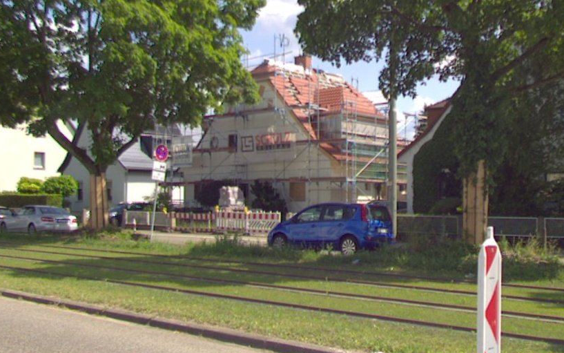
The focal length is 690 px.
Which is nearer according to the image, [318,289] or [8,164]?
[318,289]

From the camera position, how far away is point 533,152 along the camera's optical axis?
2346 cm

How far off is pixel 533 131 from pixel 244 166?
21.7 metres

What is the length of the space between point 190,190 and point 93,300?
116ft

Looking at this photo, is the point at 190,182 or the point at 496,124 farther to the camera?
the point at 190,182

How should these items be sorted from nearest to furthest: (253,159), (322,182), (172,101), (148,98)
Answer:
1. (148,98)
2. (172,101)
3. (322,182)
4. (253,159)

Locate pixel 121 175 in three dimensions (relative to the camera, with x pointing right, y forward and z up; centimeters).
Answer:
(-1170, 5083, 5)

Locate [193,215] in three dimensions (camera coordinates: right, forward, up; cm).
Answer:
(-526, 4156, -230)

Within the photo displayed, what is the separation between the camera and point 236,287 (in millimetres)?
12520

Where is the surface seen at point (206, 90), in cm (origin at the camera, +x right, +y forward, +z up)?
(-336, 3099, 370)

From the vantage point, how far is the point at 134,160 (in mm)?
51906

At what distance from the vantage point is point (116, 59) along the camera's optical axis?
23.7 metres

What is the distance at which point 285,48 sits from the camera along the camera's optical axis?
3957 cm

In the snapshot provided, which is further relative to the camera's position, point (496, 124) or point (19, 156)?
point (19, 156)

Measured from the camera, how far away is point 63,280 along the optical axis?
1376cm

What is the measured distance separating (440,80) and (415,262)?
7.98 meters

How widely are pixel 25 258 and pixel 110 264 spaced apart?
3.72 metres

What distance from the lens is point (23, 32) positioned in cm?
2554

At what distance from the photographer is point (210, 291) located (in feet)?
39.3

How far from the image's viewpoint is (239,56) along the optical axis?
28.9m

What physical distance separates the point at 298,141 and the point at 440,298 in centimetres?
2826

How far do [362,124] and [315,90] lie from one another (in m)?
3.89

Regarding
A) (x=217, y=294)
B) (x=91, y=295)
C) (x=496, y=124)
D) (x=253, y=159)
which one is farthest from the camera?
(x=253, y=159)
